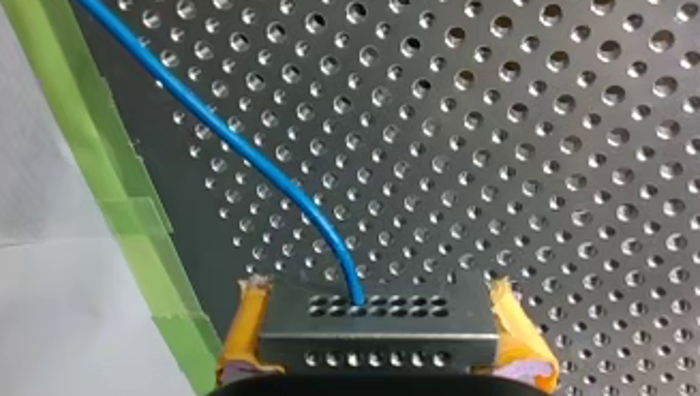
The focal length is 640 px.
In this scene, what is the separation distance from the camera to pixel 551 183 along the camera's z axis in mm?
305

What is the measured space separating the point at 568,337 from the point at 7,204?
358mm

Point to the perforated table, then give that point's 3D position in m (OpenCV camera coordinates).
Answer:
(574, 135), at (0.102, -0.028, 0.291)

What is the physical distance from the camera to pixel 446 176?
31.9 centimetres

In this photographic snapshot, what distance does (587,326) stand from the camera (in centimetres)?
34.6

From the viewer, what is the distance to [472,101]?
295mm

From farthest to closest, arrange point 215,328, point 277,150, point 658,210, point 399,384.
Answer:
point 215,328
point 277,150
point 658,210
point 399,384

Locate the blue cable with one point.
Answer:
(204,112)

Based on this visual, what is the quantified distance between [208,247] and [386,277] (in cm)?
10.9

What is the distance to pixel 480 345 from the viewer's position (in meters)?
0.107

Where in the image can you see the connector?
[379, 322]

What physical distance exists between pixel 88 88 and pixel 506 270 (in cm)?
24.2

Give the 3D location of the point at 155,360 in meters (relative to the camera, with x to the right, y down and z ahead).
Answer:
(-0.140, 0.117, 0.465)

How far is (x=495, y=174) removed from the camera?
31.1 centimetres

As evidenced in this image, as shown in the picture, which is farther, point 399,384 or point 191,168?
point 191,168

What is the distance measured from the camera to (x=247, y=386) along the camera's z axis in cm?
8.6

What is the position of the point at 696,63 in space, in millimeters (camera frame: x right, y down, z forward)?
(141, -55, 263)

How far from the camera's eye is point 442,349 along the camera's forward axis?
0.355ft

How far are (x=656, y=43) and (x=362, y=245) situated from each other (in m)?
0.174

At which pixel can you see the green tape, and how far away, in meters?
(127, 193), 0.380 meters
